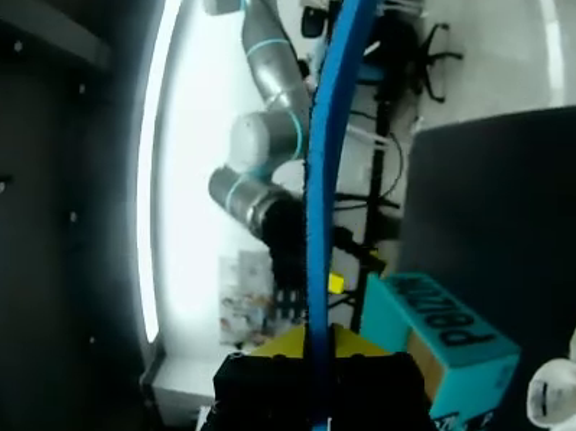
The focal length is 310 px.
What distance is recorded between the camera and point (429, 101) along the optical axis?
83.72 inches

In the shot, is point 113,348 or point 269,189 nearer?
point 269,189

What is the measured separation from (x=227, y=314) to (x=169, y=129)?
220.9 cm

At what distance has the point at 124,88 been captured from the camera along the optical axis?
8.628 feet

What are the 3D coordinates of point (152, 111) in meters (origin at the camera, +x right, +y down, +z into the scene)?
(-1.374, -1.015, 2.706)

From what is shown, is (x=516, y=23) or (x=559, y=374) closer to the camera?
(x=559, y=374)

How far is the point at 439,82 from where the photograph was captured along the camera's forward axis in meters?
1.957

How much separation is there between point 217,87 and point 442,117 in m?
2.221

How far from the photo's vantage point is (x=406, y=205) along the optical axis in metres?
0.892

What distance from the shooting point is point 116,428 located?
2581 millimetres

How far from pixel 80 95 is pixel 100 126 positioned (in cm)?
41.3

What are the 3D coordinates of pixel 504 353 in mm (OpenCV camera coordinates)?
(329, 222, 350)

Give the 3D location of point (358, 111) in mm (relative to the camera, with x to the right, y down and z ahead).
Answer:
(728, -1098, 3018)

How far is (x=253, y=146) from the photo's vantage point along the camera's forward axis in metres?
0.494

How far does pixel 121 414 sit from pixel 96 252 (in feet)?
6.953

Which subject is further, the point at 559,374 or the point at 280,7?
the point at 280,7

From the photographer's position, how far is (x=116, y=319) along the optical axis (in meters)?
3.016

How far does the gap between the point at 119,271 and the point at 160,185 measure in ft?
3.482

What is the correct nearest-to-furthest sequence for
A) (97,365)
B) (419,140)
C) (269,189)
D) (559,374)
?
(559,374) → (269,189) → (419,140) → (97,365)

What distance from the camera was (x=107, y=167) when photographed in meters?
2.758

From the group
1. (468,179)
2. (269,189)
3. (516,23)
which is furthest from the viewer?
(516,23)

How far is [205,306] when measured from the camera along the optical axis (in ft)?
11.301

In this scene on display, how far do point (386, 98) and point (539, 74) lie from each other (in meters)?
1.914
